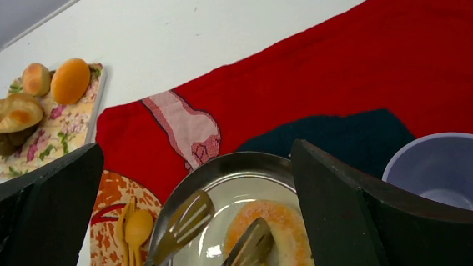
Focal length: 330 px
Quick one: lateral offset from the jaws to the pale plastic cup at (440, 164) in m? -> Right 0.171 metres
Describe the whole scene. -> A white table is partly covered by a red cloth with a dark blue-green patch. Near the front are a round metal pan with a pale, bread-like item in it, yellow utensils on an orange patterned surface, and a pale purple-grey container on the right. At the left, a floral tray holds round orange and brown items.
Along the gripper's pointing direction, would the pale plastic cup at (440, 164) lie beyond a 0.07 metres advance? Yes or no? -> No
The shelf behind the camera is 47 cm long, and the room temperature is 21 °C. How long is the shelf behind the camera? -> 47 cm
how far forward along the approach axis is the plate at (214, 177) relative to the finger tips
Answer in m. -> 0.092 metres
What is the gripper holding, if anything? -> Nothing that can be clearly seen
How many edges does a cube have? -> A cube has 12 edges.
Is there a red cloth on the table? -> Yes, a red cloth is spread across the table.
